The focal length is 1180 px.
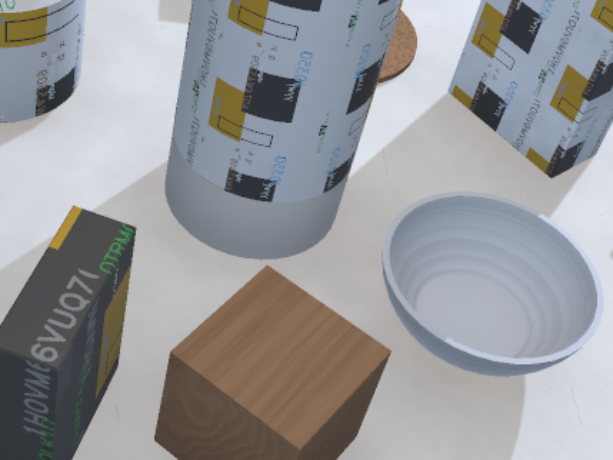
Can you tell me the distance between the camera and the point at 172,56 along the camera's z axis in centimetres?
65.5

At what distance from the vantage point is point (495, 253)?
57.9 centimetres

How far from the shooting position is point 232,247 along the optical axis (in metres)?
0.559

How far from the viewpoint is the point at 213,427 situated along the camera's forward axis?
45.2 cm

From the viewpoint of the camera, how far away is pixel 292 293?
47.3 cm
